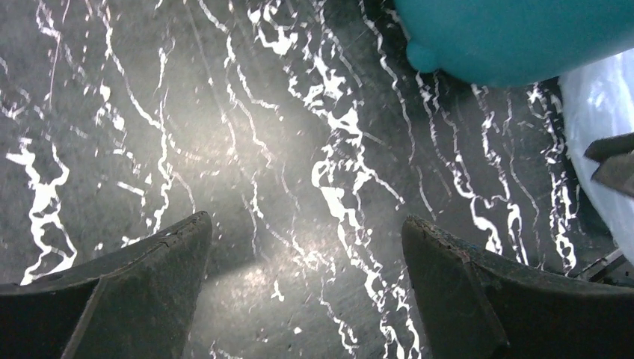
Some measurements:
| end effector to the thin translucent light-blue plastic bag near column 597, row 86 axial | 207 mm |
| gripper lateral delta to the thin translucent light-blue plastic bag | right by 300 mm |
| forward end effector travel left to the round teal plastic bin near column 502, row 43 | 138 mm |
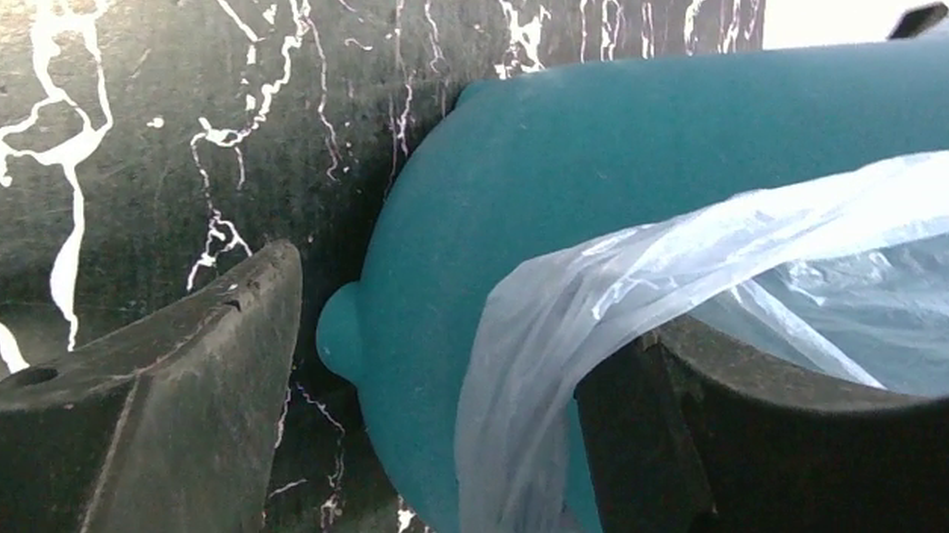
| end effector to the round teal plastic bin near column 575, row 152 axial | 37 mm |
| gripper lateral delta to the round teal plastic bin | right by 39 mm |
